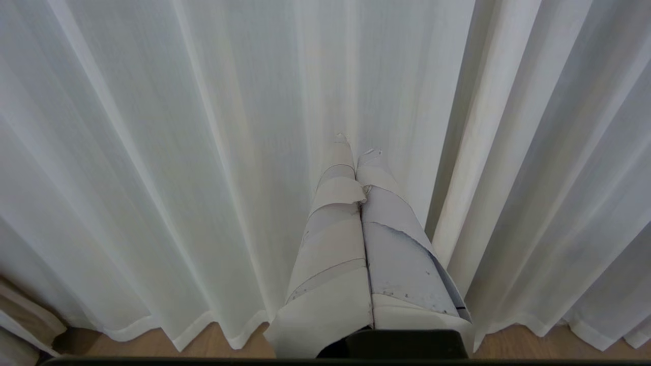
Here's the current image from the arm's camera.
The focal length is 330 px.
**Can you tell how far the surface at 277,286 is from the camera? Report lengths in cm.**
89.8 centimetres

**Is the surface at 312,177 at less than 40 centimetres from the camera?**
no

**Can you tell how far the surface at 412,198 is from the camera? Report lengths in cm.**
67.9 centimetres

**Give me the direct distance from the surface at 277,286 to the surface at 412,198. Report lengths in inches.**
17.8 inches

